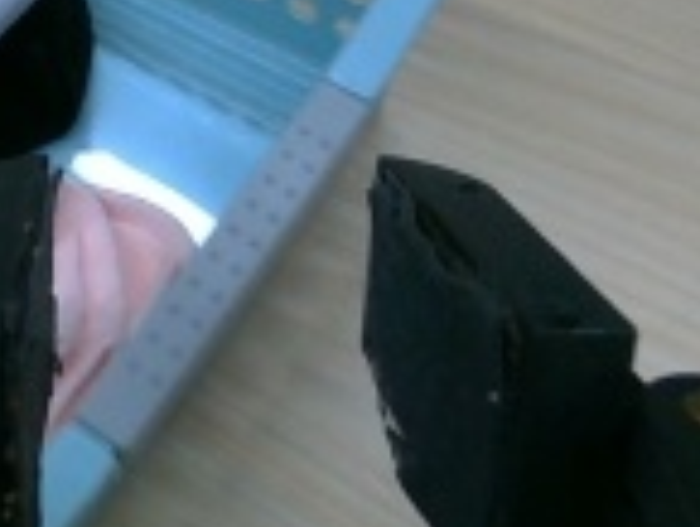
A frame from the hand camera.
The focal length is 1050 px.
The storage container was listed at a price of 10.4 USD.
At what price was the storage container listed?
The storage container was listed at 10.4 USD.

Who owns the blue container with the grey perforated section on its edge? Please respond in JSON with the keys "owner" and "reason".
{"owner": null, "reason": "The photo does not show who owns the container."}

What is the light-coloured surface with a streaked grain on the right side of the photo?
A wood-grain surface

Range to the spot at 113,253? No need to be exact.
25 centimeters

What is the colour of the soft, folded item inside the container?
Light pink

